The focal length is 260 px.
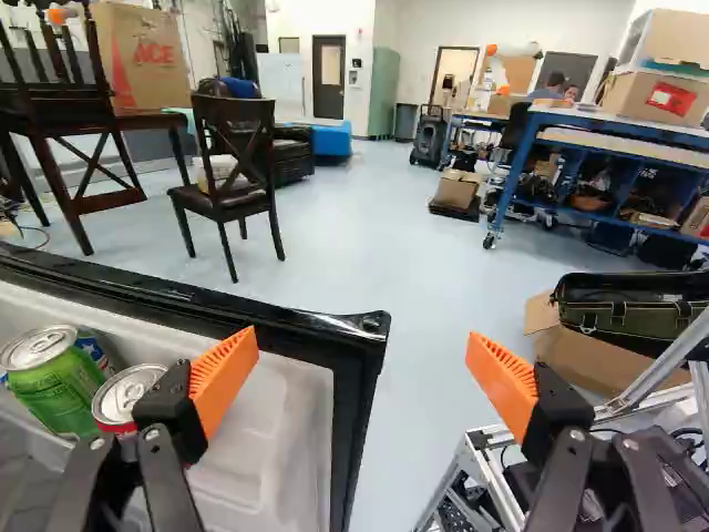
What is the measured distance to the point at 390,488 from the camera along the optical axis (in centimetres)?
77.4

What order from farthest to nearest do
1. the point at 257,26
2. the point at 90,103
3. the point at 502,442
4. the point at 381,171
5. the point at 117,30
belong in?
the point at 257,26 > the point at 381,171 > the point at 117,30 > the point at 90,103 > the point at 502,442

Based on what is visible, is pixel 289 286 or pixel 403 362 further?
pixel 289 286

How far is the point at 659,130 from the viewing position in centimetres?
145.0

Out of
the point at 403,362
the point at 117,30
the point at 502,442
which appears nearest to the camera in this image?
the point at 502,442

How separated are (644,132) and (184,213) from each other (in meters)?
2.78

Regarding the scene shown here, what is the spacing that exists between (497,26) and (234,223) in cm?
740.2

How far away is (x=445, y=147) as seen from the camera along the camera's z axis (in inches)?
170.09

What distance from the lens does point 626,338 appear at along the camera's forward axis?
936 mm

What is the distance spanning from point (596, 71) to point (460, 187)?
5.80 meters

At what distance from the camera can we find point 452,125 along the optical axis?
4171mm

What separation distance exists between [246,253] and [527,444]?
1.93 metres

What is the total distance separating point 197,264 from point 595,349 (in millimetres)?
2077

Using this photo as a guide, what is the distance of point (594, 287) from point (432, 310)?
70.3cm

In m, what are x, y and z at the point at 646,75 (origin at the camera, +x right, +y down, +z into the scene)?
(1.500, -1.082, 1.335)

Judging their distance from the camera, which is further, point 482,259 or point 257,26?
point 257,26

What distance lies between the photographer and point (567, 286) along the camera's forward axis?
1081 millimetres

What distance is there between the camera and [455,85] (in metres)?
6.58

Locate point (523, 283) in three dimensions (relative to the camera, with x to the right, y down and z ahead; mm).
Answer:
(1060, 38, 1776)

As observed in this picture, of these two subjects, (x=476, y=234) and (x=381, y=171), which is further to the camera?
(x=381, y=171)

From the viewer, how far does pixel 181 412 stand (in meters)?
0.11

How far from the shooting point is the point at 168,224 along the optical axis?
2.08 m

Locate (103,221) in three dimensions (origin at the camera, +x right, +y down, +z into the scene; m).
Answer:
(-2.079, -0.448, 2.040)
